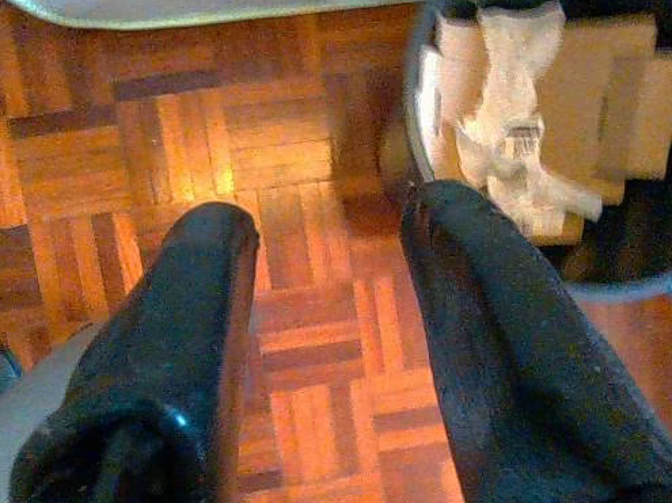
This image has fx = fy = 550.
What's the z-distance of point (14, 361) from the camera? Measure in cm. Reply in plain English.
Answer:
The camera sees point (14, 361) at a depth of 64.2 centimetres.
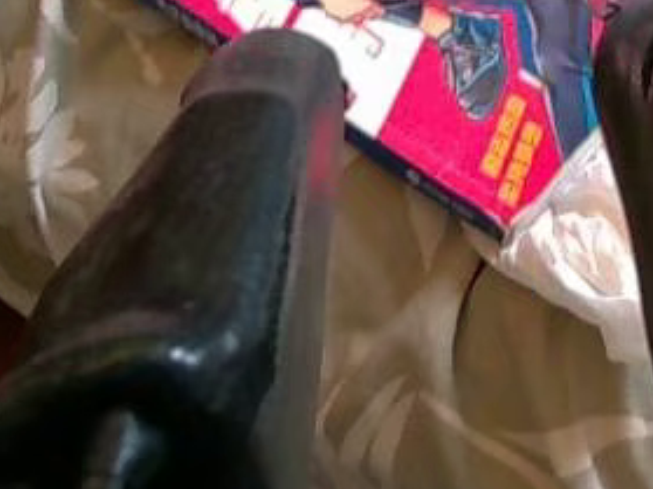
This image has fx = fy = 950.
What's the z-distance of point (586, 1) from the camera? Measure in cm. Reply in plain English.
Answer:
The camera sees point (586, 1) at a depth of 29.1 centimetres.
